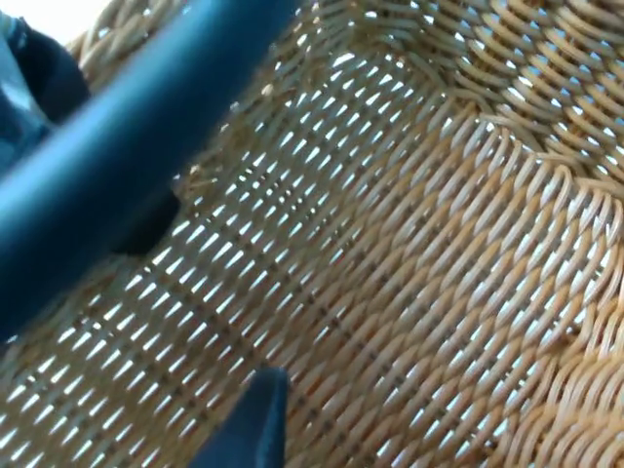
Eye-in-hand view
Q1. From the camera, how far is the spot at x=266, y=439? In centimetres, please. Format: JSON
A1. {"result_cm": 8.8}

